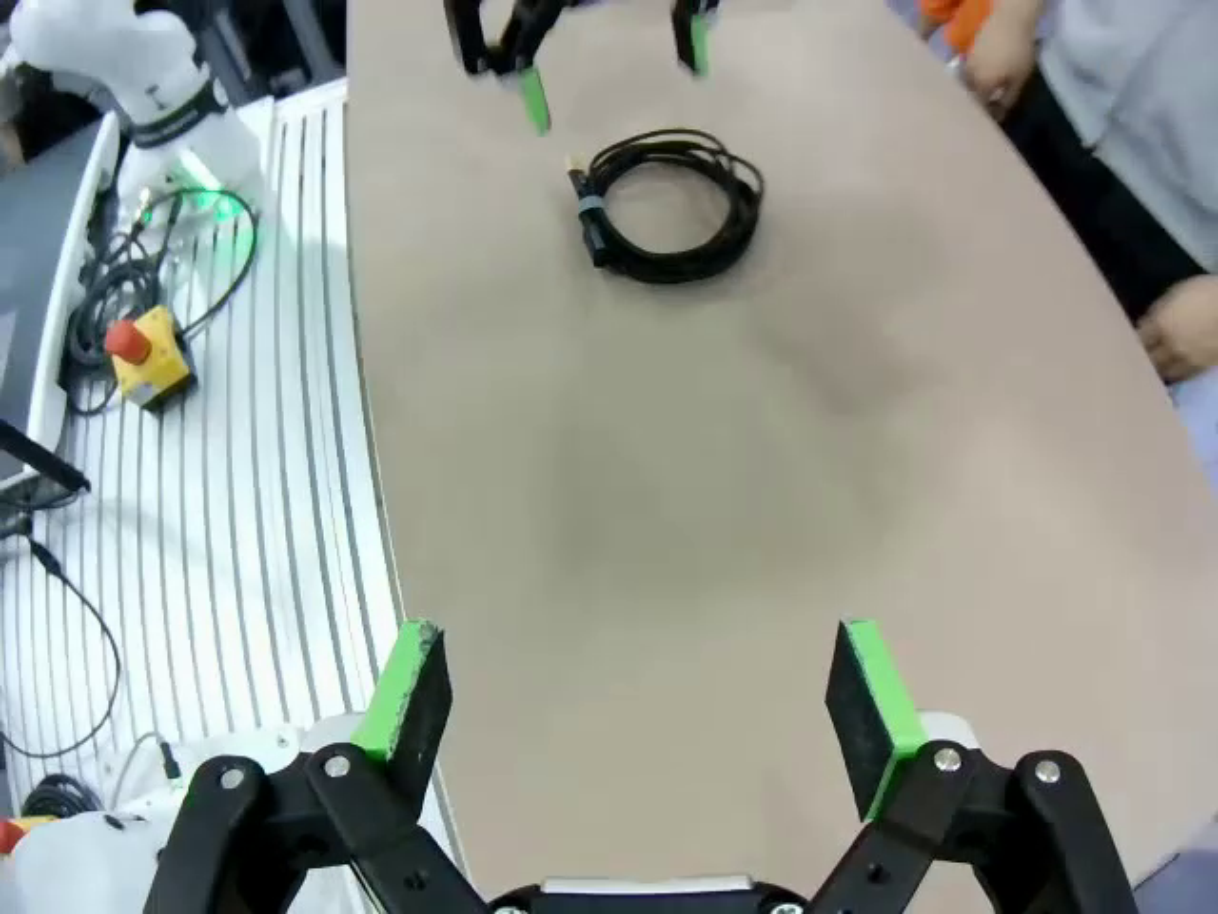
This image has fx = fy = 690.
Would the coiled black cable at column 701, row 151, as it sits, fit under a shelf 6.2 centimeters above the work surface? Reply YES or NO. YES
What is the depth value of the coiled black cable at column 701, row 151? about 51.3 centimeters
